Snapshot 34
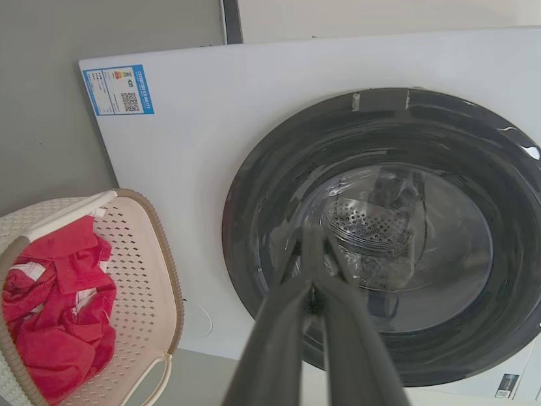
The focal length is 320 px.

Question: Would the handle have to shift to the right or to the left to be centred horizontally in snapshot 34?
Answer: right

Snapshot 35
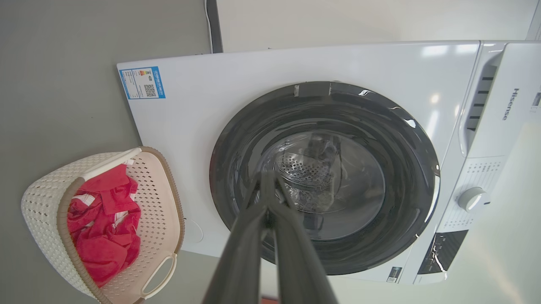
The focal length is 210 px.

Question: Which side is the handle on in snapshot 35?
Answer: left

